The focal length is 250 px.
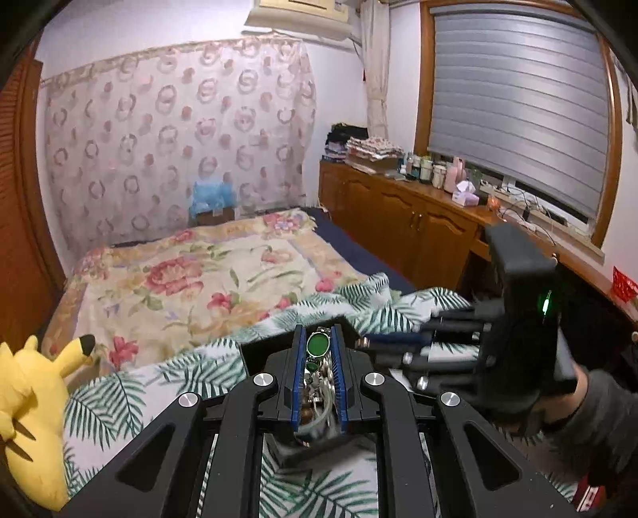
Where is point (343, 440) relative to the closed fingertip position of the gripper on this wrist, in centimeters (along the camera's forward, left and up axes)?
(6.1, -2.4, -12.6)

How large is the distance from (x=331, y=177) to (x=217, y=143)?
39.55 inches

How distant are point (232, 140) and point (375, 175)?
44.37 inches

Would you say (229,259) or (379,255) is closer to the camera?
(229,259)

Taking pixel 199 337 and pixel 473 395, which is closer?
pixel 473 395

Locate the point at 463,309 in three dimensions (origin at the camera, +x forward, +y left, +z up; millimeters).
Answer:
(199, -135, -35)

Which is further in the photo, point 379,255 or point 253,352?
point 379,255

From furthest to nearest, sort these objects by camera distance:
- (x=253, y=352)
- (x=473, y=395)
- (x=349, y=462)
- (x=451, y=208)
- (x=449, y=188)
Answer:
(x=449, y=188), (x=451, y=208), (x=253, y=352), (x=349, y=462), (x=473, y=395)

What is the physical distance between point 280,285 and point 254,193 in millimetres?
1321

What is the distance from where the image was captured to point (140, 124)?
117.2 cm

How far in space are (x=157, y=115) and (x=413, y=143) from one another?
1964mm

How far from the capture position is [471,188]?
114.2 cm

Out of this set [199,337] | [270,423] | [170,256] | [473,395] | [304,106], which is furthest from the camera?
[304,106]

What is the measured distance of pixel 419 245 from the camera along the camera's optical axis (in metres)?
1.399

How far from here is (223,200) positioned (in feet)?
5.746

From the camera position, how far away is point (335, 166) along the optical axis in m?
1.929

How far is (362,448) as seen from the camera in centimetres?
20.1

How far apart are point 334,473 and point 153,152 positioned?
6.568 ft

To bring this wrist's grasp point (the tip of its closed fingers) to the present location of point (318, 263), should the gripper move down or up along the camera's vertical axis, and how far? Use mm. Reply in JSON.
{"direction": "up", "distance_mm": 65}

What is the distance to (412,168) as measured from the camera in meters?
1.627

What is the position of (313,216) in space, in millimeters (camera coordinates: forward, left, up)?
(1436, 31, 327)

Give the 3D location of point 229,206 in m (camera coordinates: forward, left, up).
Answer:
(1.773, 0.694, 0.505)

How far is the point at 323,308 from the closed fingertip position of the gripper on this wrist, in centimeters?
52.8

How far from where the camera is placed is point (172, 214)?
5.467ft

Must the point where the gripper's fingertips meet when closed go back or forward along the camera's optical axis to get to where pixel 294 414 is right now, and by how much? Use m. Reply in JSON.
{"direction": "back", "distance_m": 0.062}

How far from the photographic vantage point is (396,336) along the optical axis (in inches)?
7.67

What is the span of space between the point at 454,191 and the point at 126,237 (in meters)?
2.338
